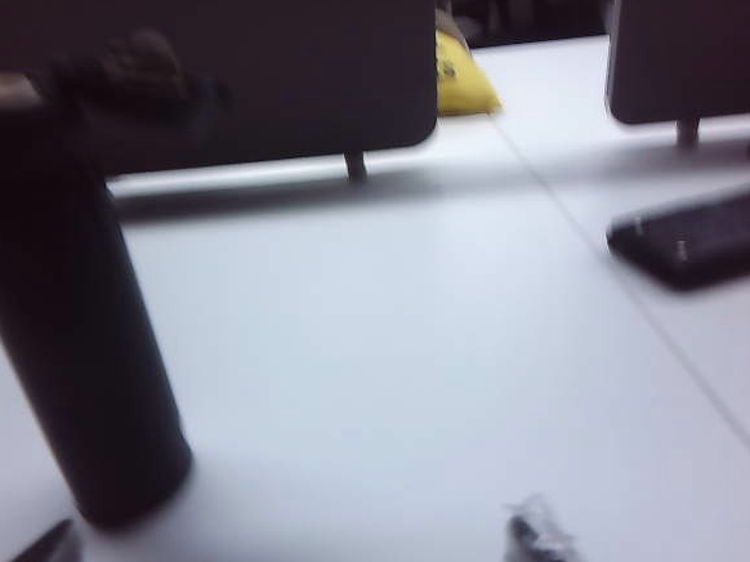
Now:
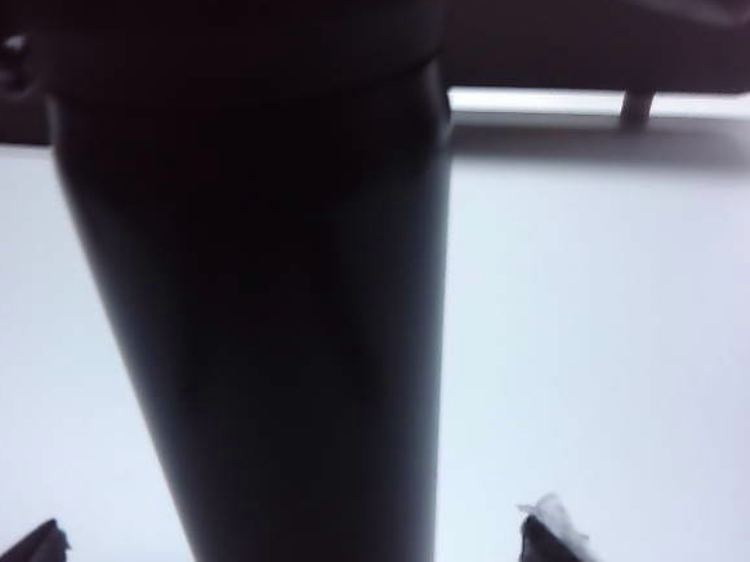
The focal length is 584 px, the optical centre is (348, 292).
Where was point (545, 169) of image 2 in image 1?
[297, 217]
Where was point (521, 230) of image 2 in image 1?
[276, 258]
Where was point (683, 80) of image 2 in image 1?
[382, 146]
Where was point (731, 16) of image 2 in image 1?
[397, 101]
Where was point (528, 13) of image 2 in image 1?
[269, 114]
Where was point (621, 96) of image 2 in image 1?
[348, 161]
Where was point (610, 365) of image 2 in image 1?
[320, 322]
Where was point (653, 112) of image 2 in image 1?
[372, 170]
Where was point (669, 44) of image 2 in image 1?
[365, 124]
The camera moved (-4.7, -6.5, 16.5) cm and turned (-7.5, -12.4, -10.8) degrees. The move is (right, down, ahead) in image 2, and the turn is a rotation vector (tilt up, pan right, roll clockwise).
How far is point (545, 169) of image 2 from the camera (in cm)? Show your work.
In image 1: (297, 217)
Lens distortion: small
Corrected for the turn = (297, 217) rotated by (7.5, 12.4, 10.8) degrees = (447, 140)
Parallax in x = 447 - 545 = -98 px
Pixels from centre = 447 - 348 = 99 px
Depth = (focal length * move right - pixels from centre * move ahead) / parallax = (584 * (-4.7) - 99 * 16.5) / (-98) = (-2744.8 - 1633.5) / (-98) = -4378.3 / (-98) = 44.7 cm
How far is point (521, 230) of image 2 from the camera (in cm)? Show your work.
In image 1: (276, 258)
Lens distortion: small
Corrected for the turn = (276, 258) rotated by (7.5, 12.4, 10.8) degrees = (417, 179)
Parallax in x = 417 - 521 = -104 px
Pixels from centre = 417 - 348 = 69 px
Depth = (focal length * move right - pixels from centre * move ahead) / parallax = (584 * (-4.7) - 69 * 16.5) / (-104) = (-2744.8 - 1138.5) / (-104) = -3883.3 / (-104) = 37.3 cm
